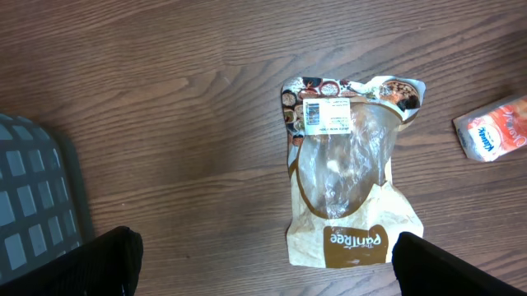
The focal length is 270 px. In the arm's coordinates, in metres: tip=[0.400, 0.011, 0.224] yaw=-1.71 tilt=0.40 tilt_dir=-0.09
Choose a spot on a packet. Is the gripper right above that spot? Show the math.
Packet: pixel (347, 116)
Where the gripper would land: (266, 166)
Gap right in the image ≈ 0.084 m
Gap up in the image ≈ 0.058 m
Image right, in the arm's axes = (cos(yaw), sin(yaw)) = (cos(-1.71), sin(-1.71)) = (-0.139, -0.990)
Image up, in the arm's axes = (-sin(yaw), cos(yaw)) = (0.990, -0.139)
Move = gap right × image right + gap up × image up = 0.084 × (-0.139, -0.990) + 0.058 × (0.990, -0.139) = (0.046, -0.091) m
Goal = tip + move = (0.400, 0.011) + (0.046, -0.091) = (0.446, -0.080) m
Length of the move = √(0.046² + (-0.091)²) = 0.102 m
Lined up (within 0.02 m)? 0.102 ≥ 0.02, so no
